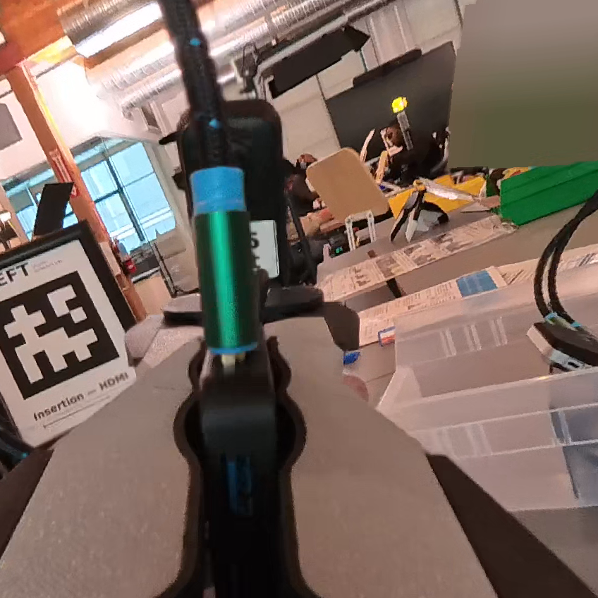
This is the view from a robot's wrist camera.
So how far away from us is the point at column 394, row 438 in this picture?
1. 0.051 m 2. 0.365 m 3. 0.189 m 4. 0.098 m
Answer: 4
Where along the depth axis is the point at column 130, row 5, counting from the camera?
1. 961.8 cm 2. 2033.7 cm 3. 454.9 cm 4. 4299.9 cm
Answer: 3
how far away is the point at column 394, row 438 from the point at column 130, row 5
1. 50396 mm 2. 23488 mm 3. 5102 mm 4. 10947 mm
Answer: 3
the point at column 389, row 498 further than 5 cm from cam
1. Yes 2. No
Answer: 1
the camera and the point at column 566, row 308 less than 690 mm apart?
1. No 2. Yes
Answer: 2
